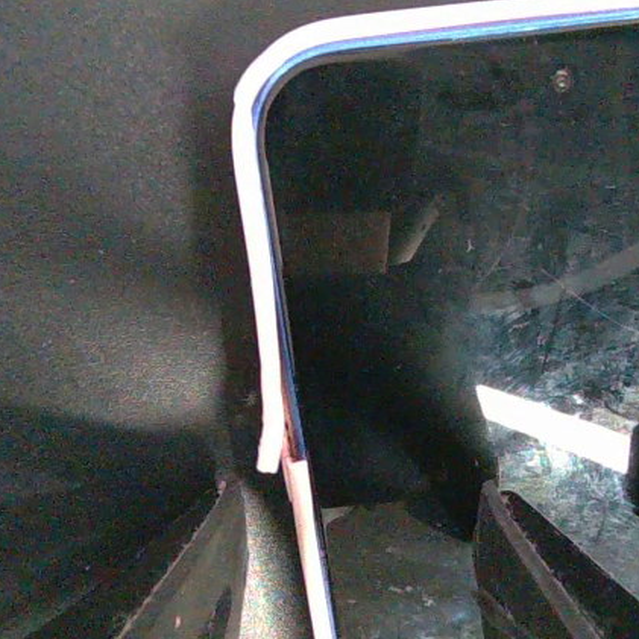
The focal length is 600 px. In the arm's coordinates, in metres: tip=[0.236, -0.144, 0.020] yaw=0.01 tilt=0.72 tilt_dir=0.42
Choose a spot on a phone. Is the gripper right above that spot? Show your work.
Phone: pixel (498, 196)
Spot straight below the gripper: (354, 518)
Error right in the image ≈ 0.019 m
Error up in the image ≈ 0.052 m
Image right, in the arm's axes = (cos(yaw), sin(yaw)) = (cos(0.01), sin(0.01)) = (1.000, 0.010)
Image up, in the arm's axes = (-sin(yaw), cos(yaw)) = (-0.010, 1.000)
Move = error right × image right + error up × image up = 0.019 × (1.000, 0.010) + 0.052 × (-0.010, 1.000) = (0.018, 0.052) m
Target = tip + move = (0.236, -0.144) + (0.018, 0.052) = (0.254, -0.092) m
Length of the move = √(0.018² + 0.052²) = 0.055 m
Lined up (within 0.02 m)? 0.055 ≥ 0.02, so no
